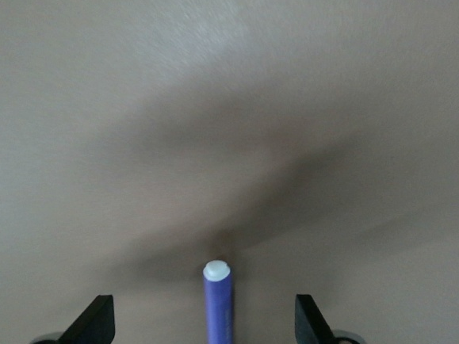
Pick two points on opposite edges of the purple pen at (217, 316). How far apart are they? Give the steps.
True size ≈ 1.6 cm
Endpoints: (205, 316), (232, 316)
Apparent size = 232 − 205 = 27 px
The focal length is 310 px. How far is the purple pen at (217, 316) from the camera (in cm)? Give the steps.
Depth = focal length × true size ÷ apparent size = 310 × 1.6 ÷ 27 = 18.4 cm
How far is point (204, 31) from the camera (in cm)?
14.1
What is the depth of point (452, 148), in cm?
15.5
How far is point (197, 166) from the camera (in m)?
0.163
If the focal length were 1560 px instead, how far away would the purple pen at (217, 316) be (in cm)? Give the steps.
Depth = focal length × true size ÷ apparent size = 1560 × 1.6 ÷ 27 = 92.4 cm
